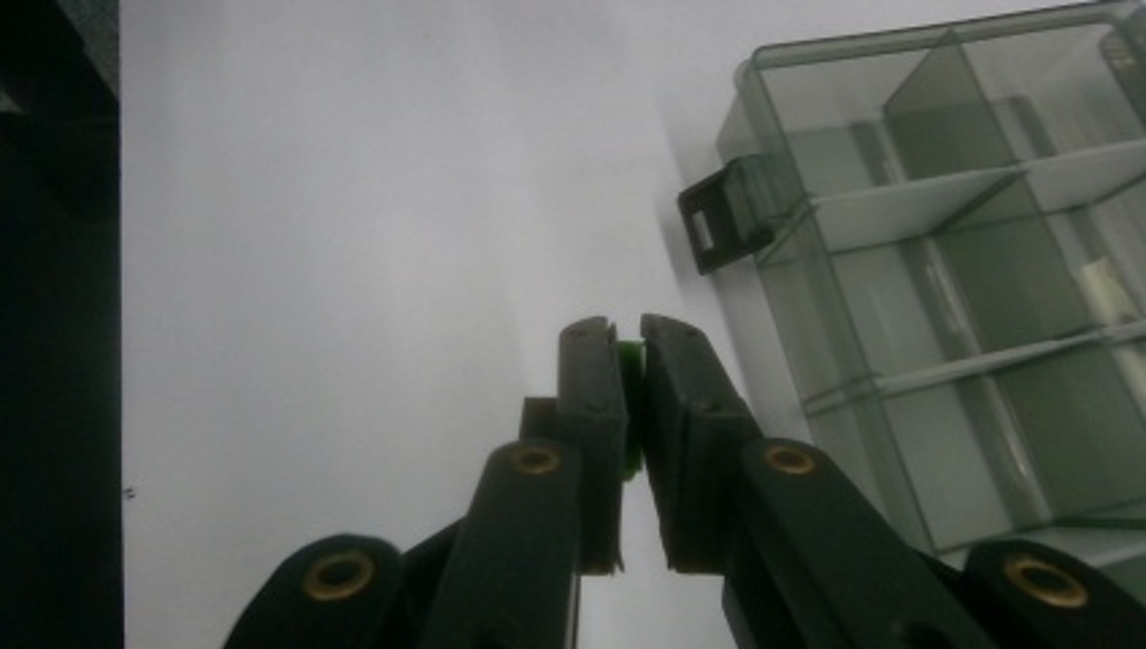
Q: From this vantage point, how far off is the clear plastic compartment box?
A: 18.0 centimetres
